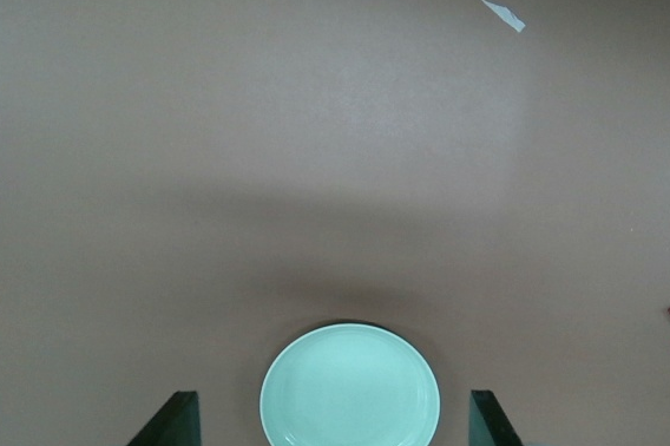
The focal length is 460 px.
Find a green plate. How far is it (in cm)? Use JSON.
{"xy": [349, 394], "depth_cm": 52.1}
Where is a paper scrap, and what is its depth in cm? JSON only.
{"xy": [500, 11], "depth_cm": 45.6}
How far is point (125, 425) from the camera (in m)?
0.529
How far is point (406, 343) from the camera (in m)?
0.493
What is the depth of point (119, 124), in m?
0.468
